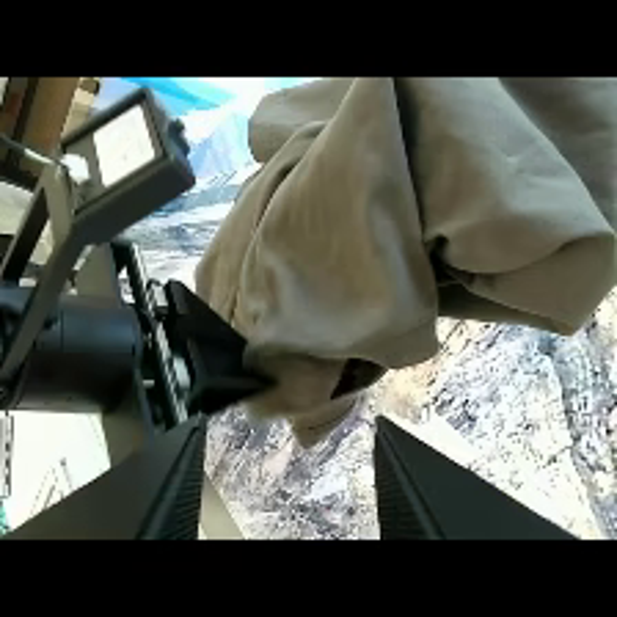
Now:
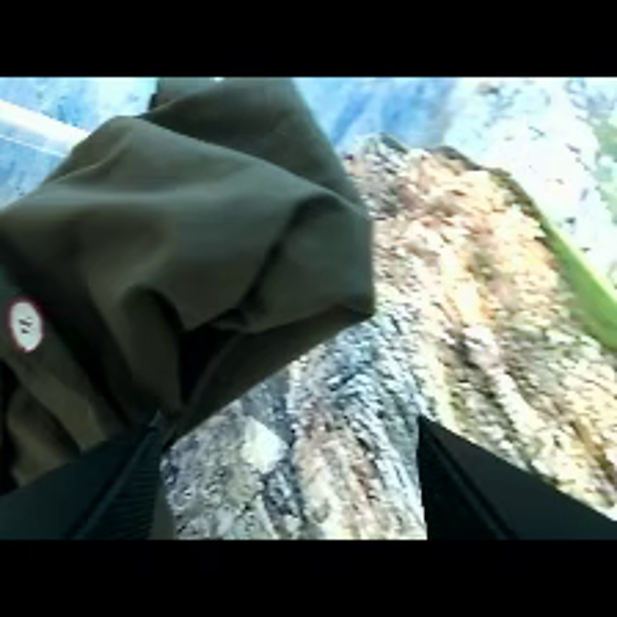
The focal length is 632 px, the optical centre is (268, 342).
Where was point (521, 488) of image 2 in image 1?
on the gripper
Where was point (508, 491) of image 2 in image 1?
on the gripper
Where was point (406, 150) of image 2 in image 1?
out of view
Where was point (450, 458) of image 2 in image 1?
on the gripper
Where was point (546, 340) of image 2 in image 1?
out of view
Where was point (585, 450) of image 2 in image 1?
out of view
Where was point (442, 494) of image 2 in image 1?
on the gripper
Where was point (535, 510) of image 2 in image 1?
on the gripper
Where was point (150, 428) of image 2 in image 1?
on the gripper
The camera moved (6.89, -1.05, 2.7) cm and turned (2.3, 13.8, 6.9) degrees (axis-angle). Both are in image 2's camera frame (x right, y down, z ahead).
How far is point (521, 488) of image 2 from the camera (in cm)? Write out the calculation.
Match in image 1: it moves with the camera, so can't triangulate
Depth ≈ 12.2 cm
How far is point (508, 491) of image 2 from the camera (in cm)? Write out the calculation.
Match in image 1: it moves with the camera, so can't triangulate
Depth ≈ 12.0 cm
